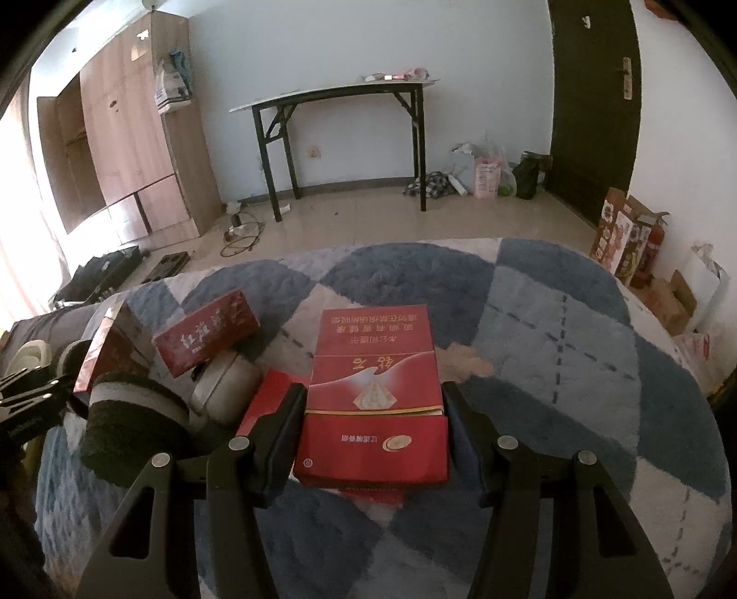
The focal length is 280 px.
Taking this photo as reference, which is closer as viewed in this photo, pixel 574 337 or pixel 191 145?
pixel 574 337

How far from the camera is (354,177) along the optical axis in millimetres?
1725

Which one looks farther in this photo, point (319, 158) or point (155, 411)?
point (319, 158)

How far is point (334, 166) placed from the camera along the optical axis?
167.2 centimetres

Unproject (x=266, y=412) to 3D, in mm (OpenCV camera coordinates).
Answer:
(-55, 52, 136)

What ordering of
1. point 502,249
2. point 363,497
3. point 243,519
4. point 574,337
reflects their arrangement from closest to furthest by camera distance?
point 243,519, point 363,497, point 574,337, point 502,249

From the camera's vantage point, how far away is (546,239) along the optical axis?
118.9 centimetres

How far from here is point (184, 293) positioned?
259mm

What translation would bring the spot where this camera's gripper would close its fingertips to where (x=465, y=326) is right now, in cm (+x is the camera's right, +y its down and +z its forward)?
(6.1, -2.8, 5.0)

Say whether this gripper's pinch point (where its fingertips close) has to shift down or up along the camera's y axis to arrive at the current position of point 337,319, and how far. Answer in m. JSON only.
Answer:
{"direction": "up", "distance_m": 0.034}

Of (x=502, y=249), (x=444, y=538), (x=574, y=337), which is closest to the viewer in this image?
(x=444, y=538)

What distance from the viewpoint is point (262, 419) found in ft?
0.281

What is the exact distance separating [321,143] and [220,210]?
854mm

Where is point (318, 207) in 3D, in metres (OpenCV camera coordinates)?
(-0.312, -0.628, 1.584)

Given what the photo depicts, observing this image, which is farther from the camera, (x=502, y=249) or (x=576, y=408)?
(x=502, y=249)

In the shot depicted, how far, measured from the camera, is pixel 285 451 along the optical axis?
0.262 ft

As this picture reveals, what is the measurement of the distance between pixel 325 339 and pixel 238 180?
79.55 inches

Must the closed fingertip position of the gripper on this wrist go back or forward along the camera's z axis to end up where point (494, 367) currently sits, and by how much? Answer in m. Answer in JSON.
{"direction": "forward", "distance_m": 0.026}

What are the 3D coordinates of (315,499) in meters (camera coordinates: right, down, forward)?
(-0.029, 0.094, 0.121)

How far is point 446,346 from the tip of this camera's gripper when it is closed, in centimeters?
6.4

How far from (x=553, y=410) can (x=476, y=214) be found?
1460mm

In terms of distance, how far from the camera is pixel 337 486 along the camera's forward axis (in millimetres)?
88

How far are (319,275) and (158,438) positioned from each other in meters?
0.184

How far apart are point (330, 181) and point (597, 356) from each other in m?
1.883

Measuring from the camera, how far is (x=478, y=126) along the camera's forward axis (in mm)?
1435

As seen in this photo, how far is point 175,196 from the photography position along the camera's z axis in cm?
130.0

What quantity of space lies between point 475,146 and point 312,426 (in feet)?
6.221
